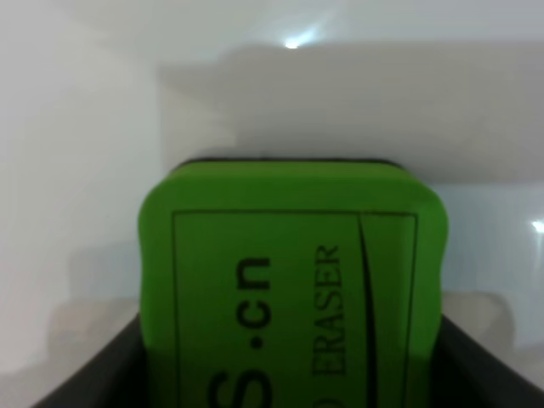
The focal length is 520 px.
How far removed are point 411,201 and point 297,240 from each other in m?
0.022

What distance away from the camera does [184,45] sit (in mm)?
107

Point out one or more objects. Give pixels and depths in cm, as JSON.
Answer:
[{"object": "eraser", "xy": [293, 272], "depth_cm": 9.5}]

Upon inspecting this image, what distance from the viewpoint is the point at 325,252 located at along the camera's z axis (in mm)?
94

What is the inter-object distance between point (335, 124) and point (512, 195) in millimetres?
44

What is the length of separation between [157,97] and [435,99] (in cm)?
5.9

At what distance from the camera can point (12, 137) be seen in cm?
11.2

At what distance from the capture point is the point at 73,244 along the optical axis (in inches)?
4.68

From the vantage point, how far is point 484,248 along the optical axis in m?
0.123

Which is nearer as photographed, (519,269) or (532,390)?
(532,390)

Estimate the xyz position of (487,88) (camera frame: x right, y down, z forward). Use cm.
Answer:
(4.5, -2.5, 11.1)

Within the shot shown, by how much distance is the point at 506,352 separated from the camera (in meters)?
0.132

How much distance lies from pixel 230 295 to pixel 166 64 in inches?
1.96

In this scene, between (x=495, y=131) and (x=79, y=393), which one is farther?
(x=495, y=131)

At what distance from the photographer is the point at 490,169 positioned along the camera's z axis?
11.6 centimetres

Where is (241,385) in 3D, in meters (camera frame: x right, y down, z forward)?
(-0.006, 0.034, 0.098)

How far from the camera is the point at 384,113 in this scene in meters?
0.112

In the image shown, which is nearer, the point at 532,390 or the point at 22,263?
the point at 532,390
